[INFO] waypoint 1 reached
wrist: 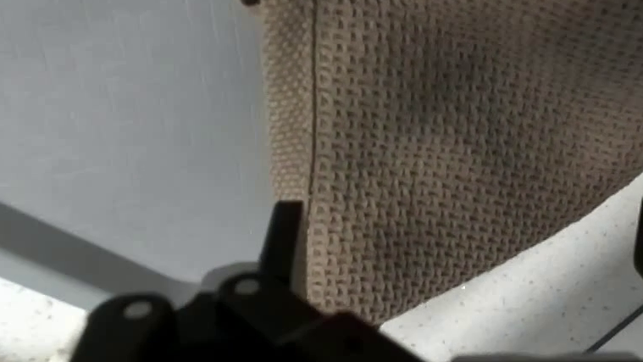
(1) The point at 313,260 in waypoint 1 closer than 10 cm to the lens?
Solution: No.
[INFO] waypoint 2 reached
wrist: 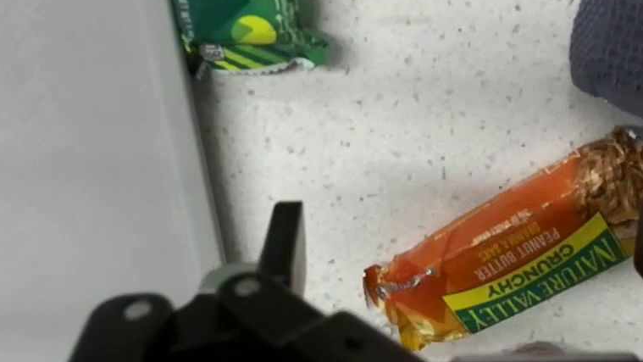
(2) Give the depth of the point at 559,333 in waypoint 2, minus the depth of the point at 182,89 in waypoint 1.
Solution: 4.2 cm.
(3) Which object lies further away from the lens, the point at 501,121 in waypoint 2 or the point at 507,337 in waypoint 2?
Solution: The point at 507,337 in waypoint 2.
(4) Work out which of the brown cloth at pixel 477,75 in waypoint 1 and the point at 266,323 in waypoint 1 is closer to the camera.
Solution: The point at 266,323 in waypoint 1.
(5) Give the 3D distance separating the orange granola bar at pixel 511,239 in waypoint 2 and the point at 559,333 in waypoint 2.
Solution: 7.5 cm.
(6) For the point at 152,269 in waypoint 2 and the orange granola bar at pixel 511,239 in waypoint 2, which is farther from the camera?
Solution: The point at 152,269 in waypoint 2.
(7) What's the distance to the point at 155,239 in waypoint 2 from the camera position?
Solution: 25.8 cm.
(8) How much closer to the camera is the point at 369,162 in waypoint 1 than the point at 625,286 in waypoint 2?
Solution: 3.6 cm.
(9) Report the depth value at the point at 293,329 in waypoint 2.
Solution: 9.9 cm.
